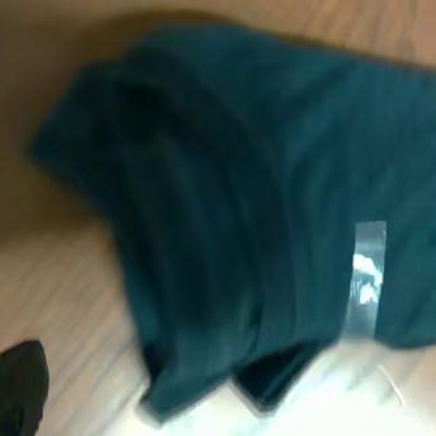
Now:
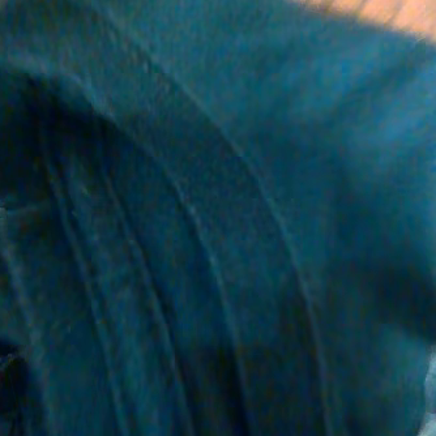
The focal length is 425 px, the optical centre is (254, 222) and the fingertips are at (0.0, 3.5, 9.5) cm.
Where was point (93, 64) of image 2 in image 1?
[176, 82]
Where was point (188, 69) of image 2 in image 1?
[216, 81]
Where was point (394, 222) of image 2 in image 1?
[329, 160]
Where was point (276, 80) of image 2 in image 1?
[264, 84]
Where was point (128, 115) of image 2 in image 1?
[189, 109]
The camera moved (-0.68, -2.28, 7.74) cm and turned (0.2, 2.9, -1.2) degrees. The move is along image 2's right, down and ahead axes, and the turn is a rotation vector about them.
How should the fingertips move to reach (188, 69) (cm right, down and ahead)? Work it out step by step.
In image 1: (216, 81)
Lens distortion: small
With the camera's turn undone = (216, 81) rotated by (-0.2, -2.9, 1.2) degrees = (197, 81)
Disparity in y = 81 - 69 = 12 px
Pixels from centre = 81 - 222 = -141 px
Depth = (focal length · move down - pixels from centre · move ahead) / disparity = (425 · (-2.28) - (-141) · 7.74) / 12 = (-969 - (-1091.34)) / 12 = 122.34 / 12 = 10.2 cm
Right of the camera = (x - centre x) · depth / focal length = (188 - 254) · 10.2 / 425 = -1.6 cm
Down from the camera = (y - centre y) · depth / focal length = (69 - 222) · 10.2 / 425 = -3.7 cm
From the fingertips = (right, down, depth) - fingertips = (-1.6, -3.7, 10.2) - (0.0, 3.5, 9.5) = (-1.6, -7.2, 0.7) cm
Between the fingers? no
